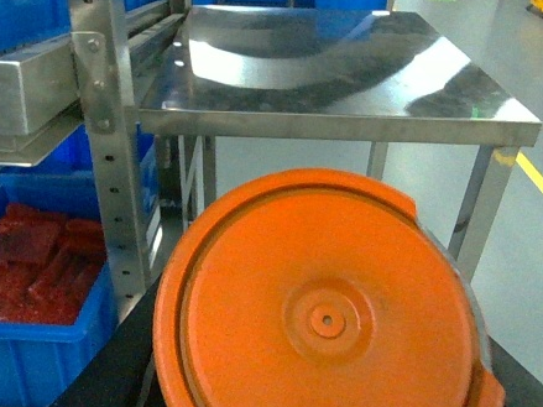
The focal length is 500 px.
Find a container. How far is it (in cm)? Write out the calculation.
Pixel: (308, 302)
Edges: (155, 310), (479, 312)
Span in pixels = √((479 − 155)² + (312 − 310)²) = 324 px
Real span ≈ 4.4 cm
Depth = focal length × real span / span in pixels = 500 × 4.4 / 324 = 6.8 cm
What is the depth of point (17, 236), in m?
1.03
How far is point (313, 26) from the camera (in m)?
1.06
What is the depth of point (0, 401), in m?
0.75
